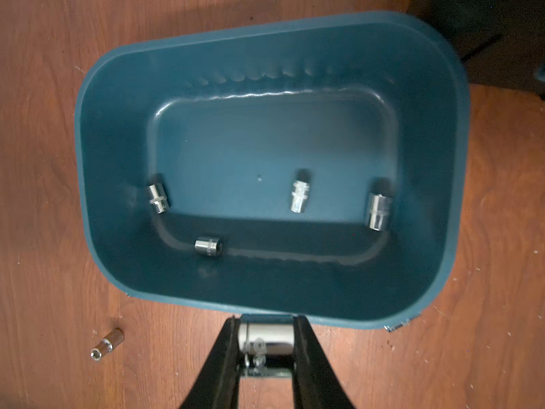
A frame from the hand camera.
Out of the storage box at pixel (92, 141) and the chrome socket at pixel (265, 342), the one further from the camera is the storage box.
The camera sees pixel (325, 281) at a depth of 0.180 m.
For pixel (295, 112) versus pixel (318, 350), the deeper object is pixel (295, 112).
